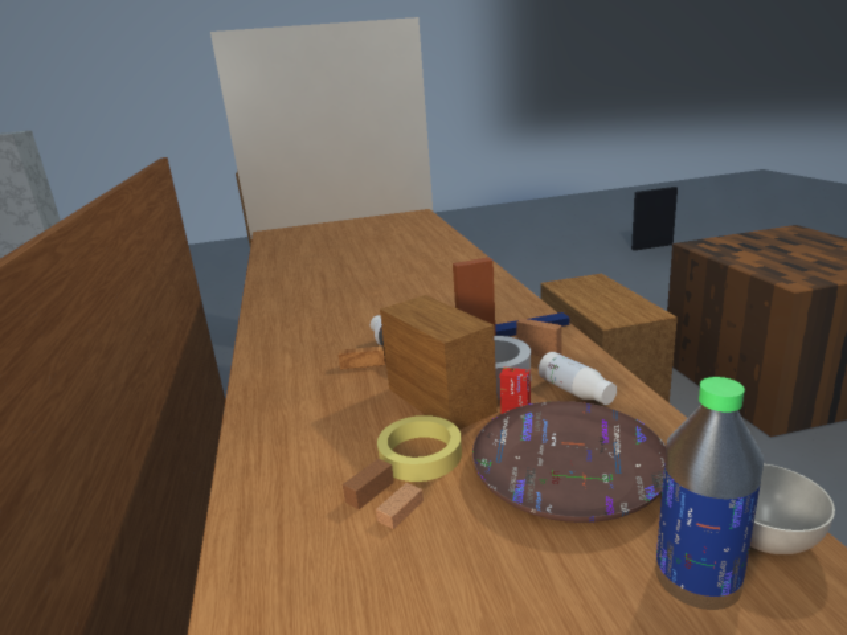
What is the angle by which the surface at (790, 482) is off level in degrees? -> 83 degrees
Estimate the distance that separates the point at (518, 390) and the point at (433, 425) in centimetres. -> 12cm
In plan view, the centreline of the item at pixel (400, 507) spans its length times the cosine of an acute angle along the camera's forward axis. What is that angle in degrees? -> 39 degrees
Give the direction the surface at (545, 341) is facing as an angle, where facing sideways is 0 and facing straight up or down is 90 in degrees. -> 0 degrees
